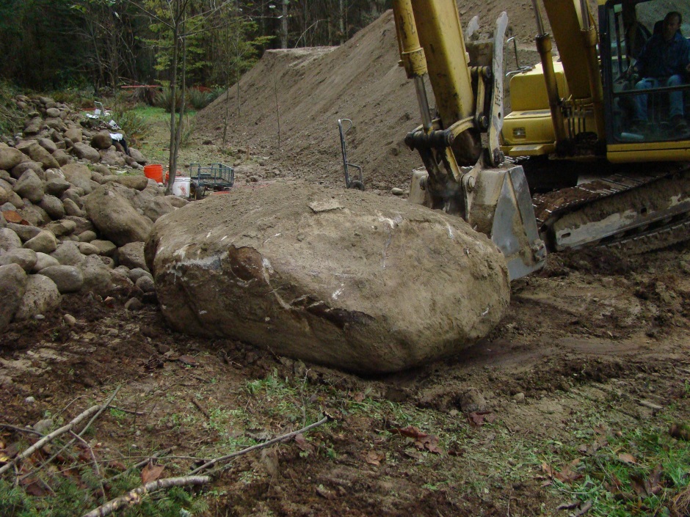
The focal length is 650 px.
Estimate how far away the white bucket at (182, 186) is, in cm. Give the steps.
Opposite edges: (181, 176), (181, 198)
Actual size ≈ 29.5 cm
Apparent size = 198 − 176 = 22 px
Distance = focal length × actual size / apparent size = 650 × 29.5 / 22 = 871.6 cm
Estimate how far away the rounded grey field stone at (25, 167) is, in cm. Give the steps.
Opposite edges: (10, 171), (44, 170)
Actual size ≈ 36.9 cm
Apparent size = √((44 − 10)² + (171 − 170)²) = 34 px
Distance = focal length × actual size / apparent size = 650 × 36.9 / 34 = 705.4 cm
